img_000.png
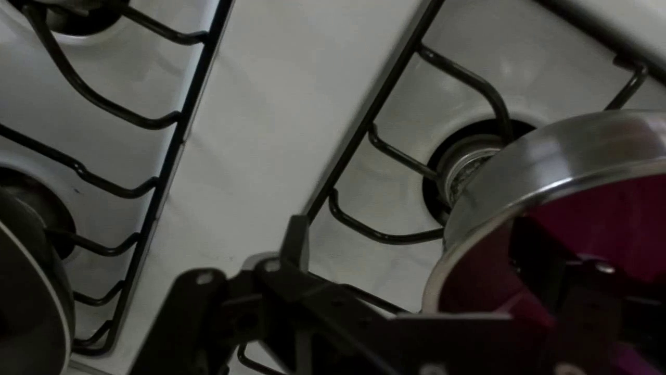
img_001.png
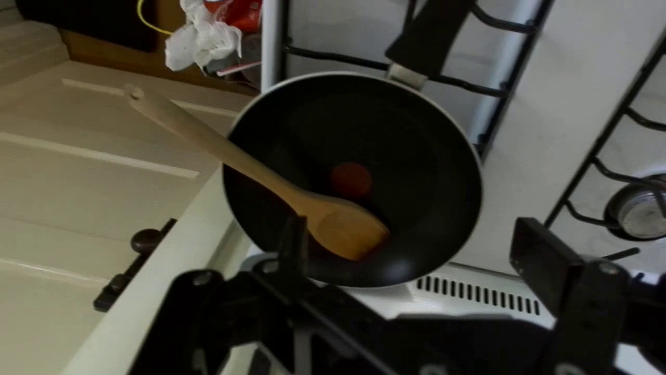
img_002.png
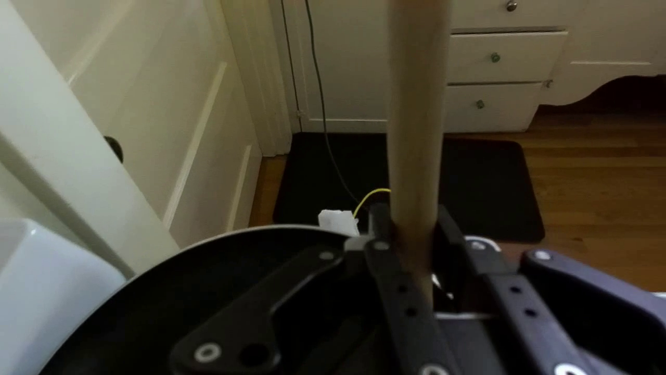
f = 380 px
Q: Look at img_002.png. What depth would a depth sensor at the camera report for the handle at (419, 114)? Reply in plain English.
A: 0.117 metres, roughly.
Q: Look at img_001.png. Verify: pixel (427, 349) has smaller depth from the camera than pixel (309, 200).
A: Yes.
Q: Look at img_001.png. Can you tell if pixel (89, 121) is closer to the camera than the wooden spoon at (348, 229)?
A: No.
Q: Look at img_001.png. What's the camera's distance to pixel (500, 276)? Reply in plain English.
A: About 0.513 metres from the camera.
